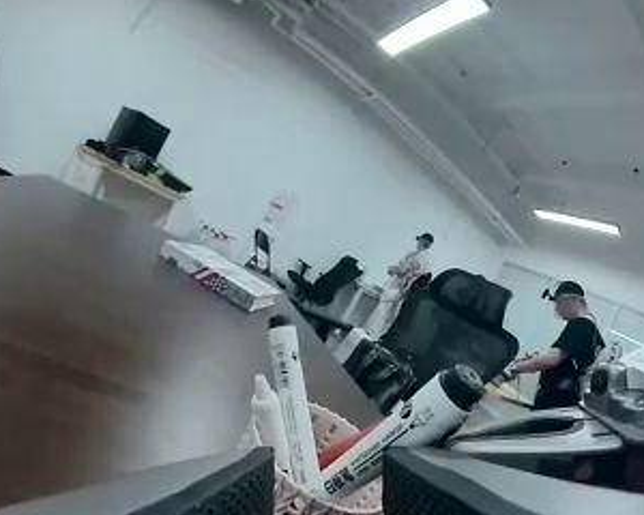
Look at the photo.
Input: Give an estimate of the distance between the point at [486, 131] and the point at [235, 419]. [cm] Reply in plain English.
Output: They're about 524.4 cm apart.
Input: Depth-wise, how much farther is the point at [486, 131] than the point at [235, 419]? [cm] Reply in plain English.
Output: About 411.2 cm further away.
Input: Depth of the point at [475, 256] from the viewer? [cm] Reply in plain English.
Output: About 551.2 cm from the camera.
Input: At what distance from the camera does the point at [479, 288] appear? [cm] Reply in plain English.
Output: 118.4 cm.
